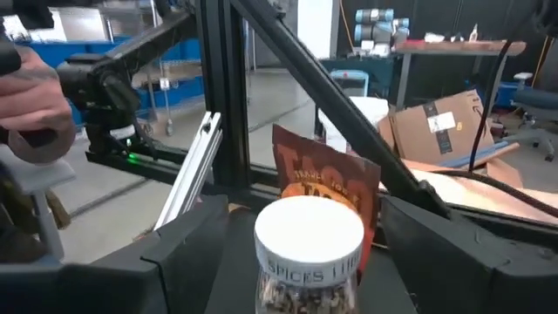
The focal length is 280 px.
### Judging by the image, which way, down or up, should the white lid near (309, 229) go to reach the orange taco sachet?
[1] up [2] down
1

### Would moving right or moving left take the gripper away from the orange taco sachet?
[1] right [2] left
2

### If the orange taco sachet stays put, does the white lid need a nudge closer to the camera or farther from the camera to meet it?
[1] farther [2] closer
1

